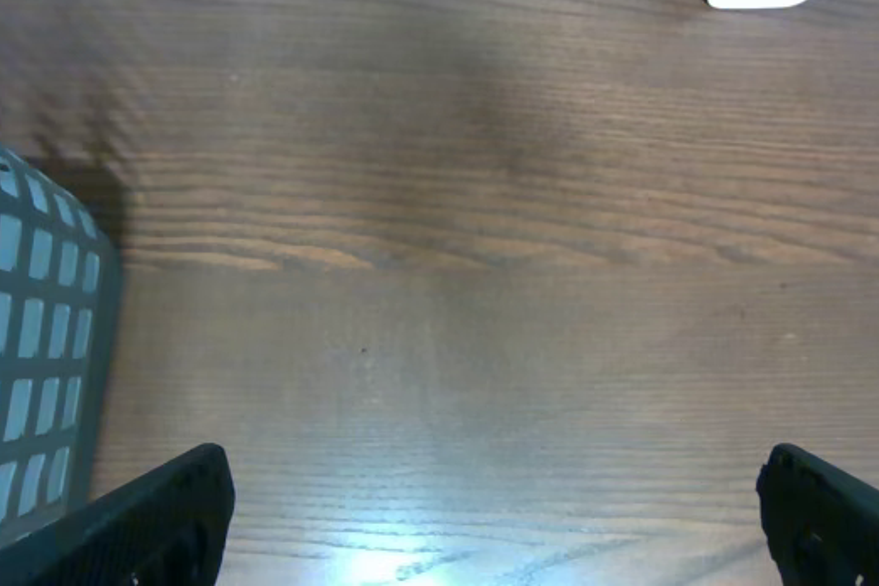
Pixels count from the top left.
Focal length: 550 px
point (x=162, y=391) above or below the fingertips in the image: above
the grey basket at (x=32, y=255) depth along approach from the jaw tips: 158 millimetres
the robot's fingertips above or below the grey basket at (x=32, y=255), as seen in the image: below
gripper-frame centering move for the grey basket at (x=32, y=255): 210 millimetres to the left; 25 millimetres down
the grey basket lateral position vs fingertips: 210 millimetres to the left
